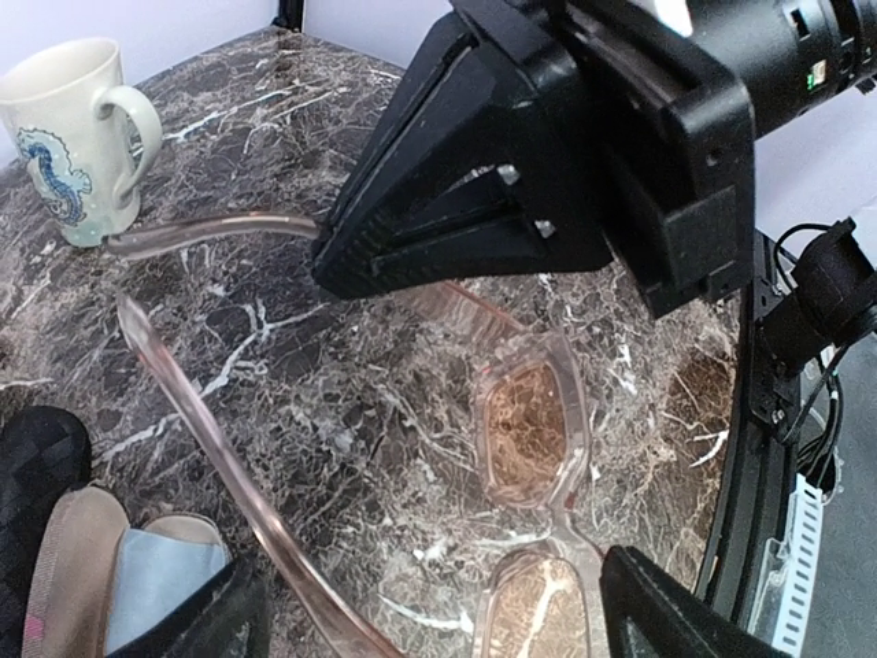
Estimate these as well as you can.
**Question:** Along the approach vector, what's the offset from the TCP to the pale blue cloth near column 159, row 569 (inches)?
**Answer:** 2.3 inches

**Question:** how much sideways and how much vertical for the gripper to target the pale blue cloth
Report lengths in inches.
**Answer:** left 5.3 inches, down 3.8 inches

